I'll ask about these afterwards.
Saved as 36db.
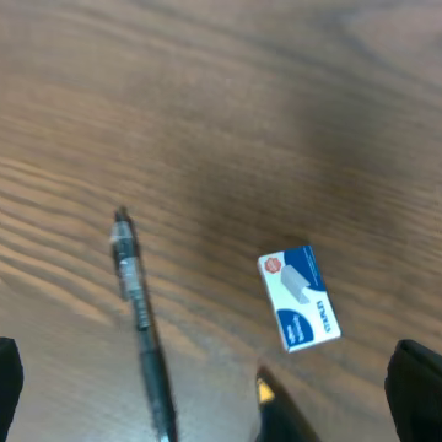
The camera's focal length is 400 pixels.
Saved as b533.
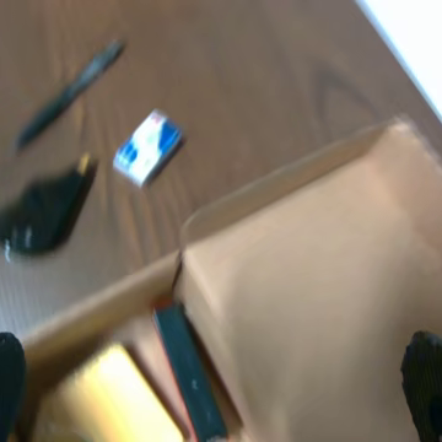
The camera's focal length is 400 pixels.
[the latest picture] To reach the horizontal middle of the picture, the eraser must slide right.
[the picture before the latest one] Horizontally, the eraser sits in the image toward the right.
